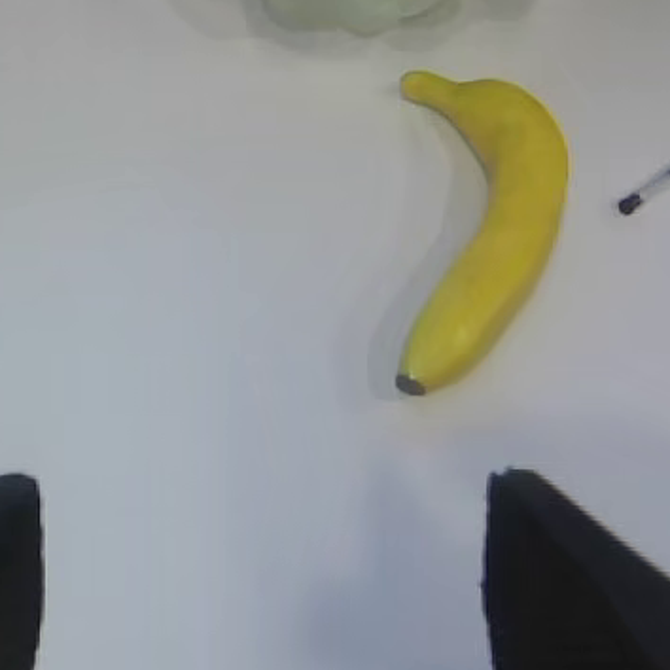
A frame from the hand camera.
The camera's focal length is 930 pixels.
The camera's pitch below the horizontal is 60°.
